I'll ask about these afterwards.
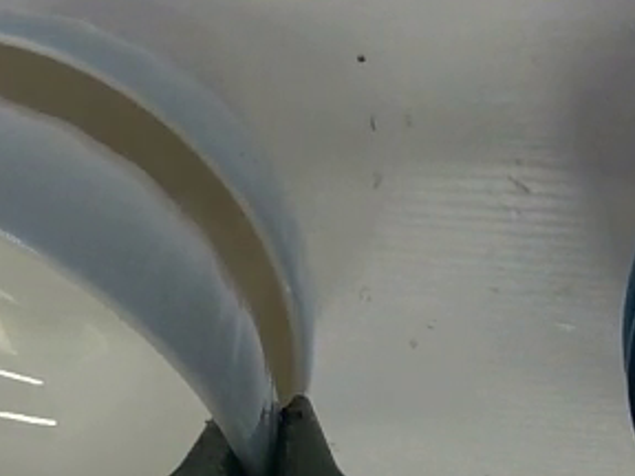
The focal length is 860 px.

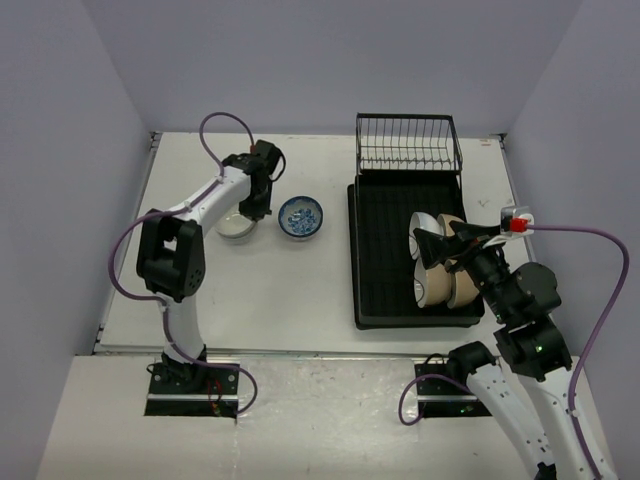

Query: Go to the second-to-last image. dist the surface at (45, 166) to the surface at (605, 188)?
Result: Estimated: 13.0 centimetres.
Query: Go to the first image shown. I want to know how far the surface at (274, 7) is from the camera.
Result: 18.9 centimetres or so.
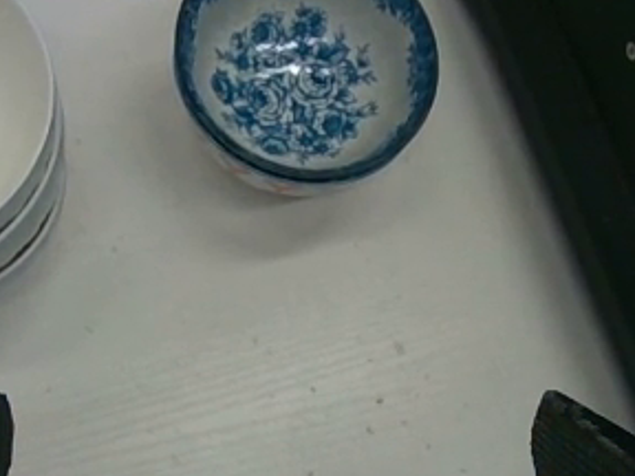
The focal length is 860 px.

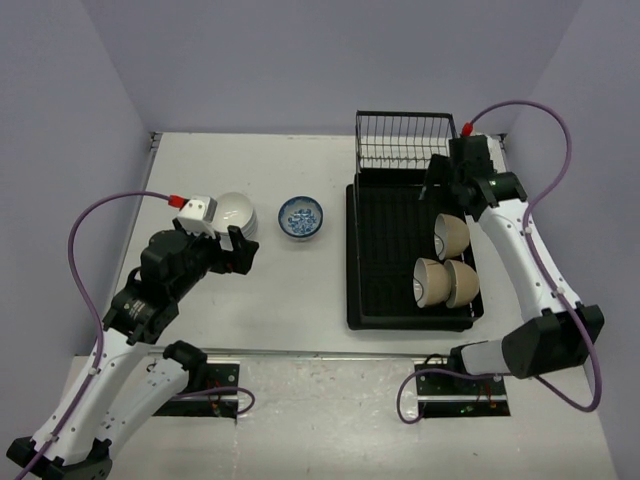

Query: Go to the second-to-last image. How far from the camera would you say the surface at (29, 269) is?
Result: Around 38.9 centimetres.
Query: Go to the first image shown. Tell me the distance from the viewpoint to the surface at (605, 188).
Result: Around 19.5 centimetres.
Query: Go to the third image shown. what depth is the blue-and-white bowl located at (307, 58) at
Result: Looks like 42.9 centimetres.
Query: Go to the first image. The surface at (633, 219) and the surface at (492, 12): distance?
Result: That's roughly 5.7 centimetres.
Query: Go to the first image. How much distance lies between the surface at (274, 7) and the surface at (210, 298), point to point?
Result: Somewhere around 9.0 centimetres.
